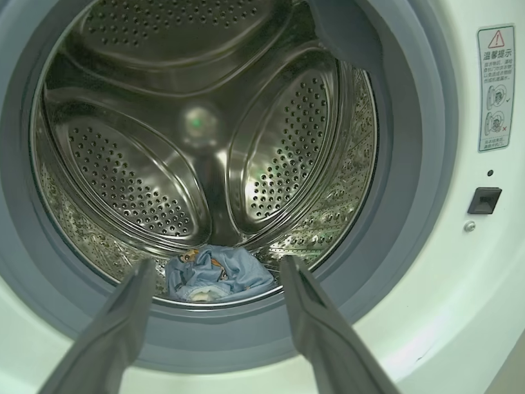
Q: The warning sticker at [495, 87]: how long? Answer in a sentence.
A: It comes to about 0.078 m.
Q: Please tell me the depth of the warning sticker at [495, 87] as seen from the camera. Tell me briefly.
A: Depth: 0.191 m.
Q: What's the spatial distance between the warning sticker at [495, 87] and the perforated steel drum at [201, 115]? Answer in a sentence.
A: It comes to 0.358 m.
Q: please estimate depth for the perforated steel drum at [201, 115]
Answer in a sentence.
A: That's 0.477 m.
